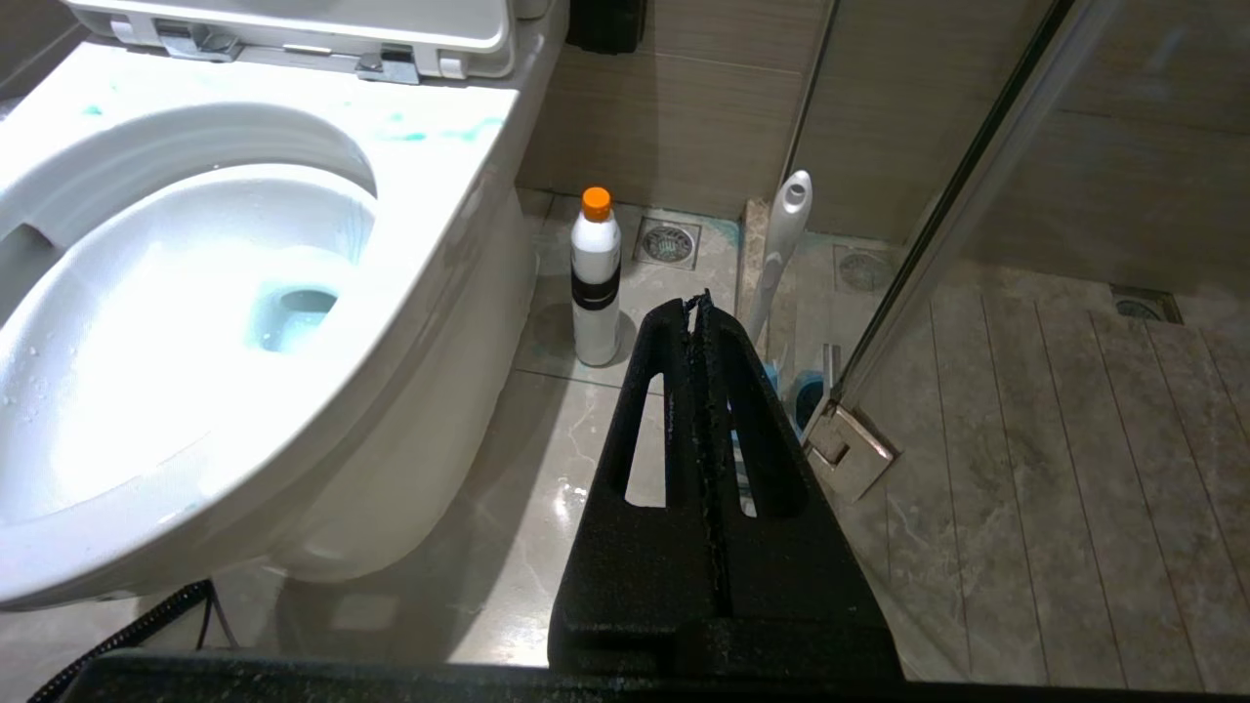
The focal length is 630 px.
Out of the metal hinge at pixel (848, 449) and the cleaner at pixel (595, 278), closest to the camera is the metal hinge.
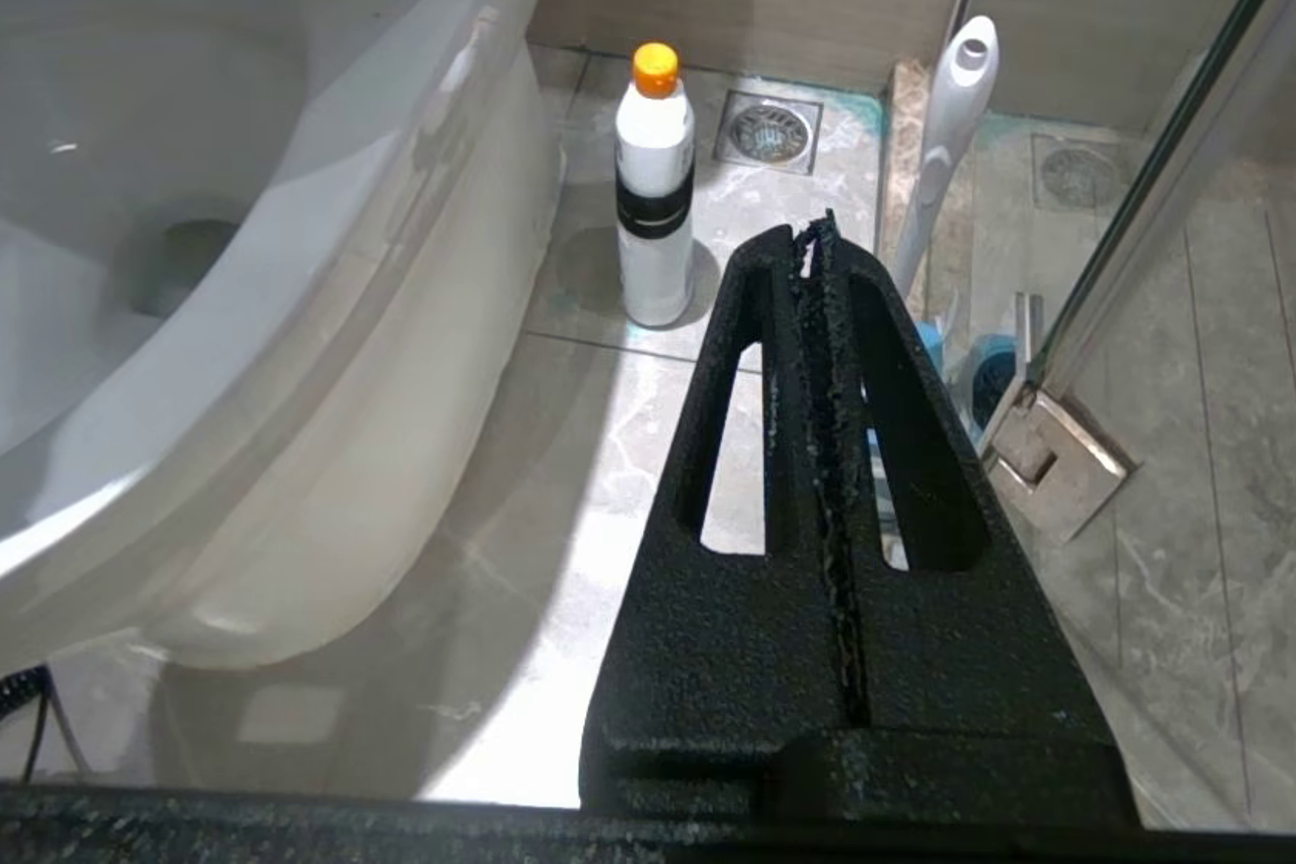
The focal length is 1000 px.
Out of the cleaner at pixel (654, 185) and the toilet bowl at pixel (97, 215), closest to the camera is the toilet bowl.
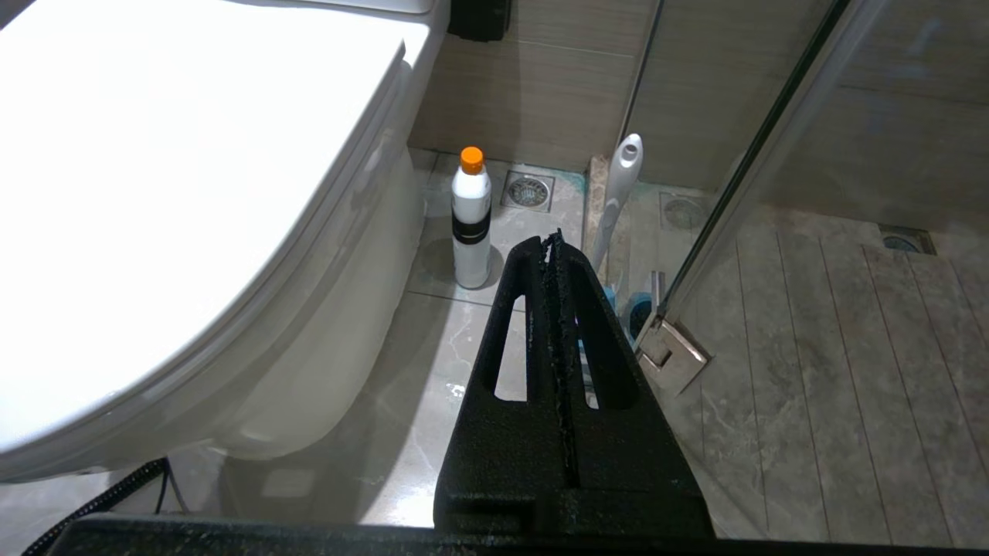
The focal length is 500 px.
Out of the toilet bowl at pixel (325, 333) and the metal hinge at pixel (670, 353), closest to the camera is the metal hinge.
